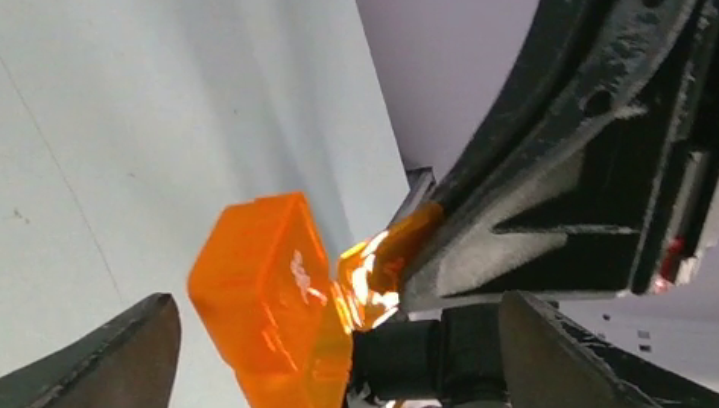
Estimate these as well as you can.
Operator: What's the range from the camera to pixel (698, 139)? (Unit: m) A rough figure will do. Reply in plain English.
Robot: About 0.20 meters.
Operator: Work out how far pixel (348, 8) is from the camera's viewpoint. (Unit: m) A rough figure will do. Reply in plain English.
Robot: Close to 0.64 meters.
Operator: Estimate the camera's range to pixel (541, 64). (Unit: m) A rough figure will do. Reply in plain English.
Robot: Approximately 0.21 meters.
Operator: Depth of pixel (408, 6) from the viewer? (Unit: m) A rough figure will do. Reply in plain English.
Robot: 0.72 meters.
Operator: What is the depth value of pixel (70, 51)? (Unit: m) A rough figure will do. Reply in plain English.
Robot: Somewhere near 0.30 meters.
Operator: In the actual world, pixel (408, 6) is how far from pixel (541, 64)? (Unit: m) A rough figure will do. Reply in plain English.
Robot: It comes to 0.54 meters.
Operator: Estimate the distance between the camera and pixel (266, 124). (Unit: m) A rough figure will do. Reply in plain English.
Robot: It's about 0.46 meters away.
